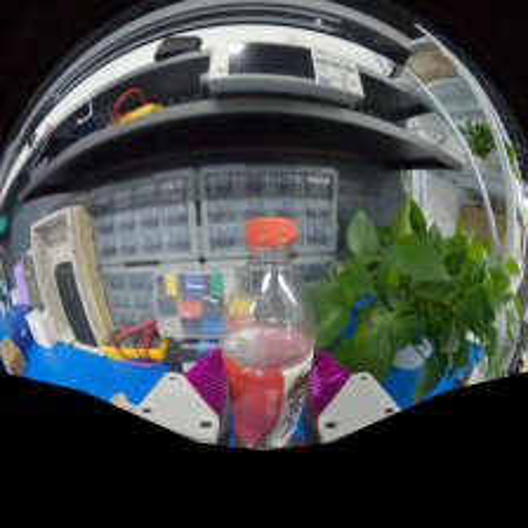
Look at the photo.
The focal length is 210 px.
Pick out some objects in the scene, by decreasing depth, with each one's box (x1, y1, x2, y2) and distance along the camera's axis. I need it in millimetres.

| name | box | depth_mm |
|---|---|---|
| clear plastic drawer cabinet | [203, 255, 337, 292] | 436 |
| clear plastic drawer cabinet | [99, 266, 156, 330] | 397 |
| clear plastic drawer cabinet | [198, 165, 339, 259] | 368 |
| colorful component box | [153, 269, 236, 339] | 365 |
| clear plastic drawer cabinet | [90, 170, 200, 264] | 359 |
| blue plastic object | [342, 295, 483, 410] | 279 |

